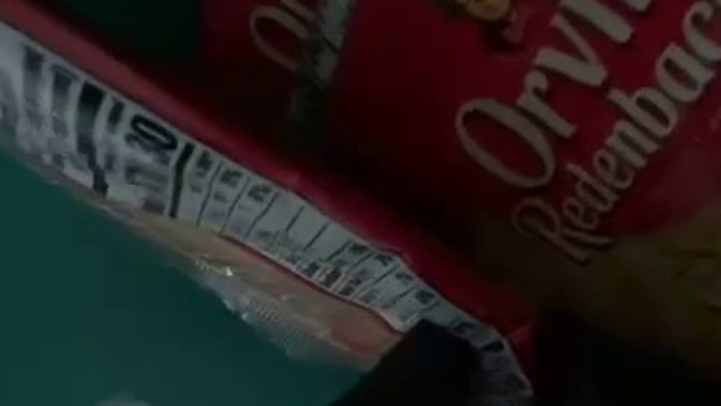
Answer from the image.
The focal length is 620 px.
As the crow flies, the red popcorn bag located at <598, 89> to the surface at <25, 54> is 7.0 centimeters.
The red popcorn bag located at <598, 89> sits 7.0 centimeters from the camera.
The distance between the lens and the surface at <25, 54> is 8.4 centimeters.
